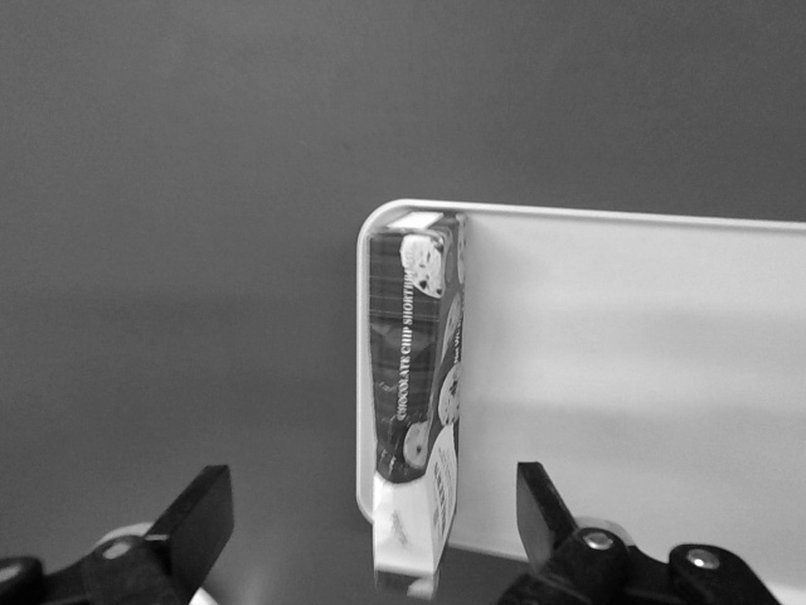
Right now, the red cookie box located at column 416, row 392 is 5cm from the gripper tips.
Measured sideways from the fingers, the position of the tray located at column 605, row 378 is 14cm to the right.
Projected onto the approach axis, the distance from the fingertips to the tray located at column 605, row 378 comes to 14cm.
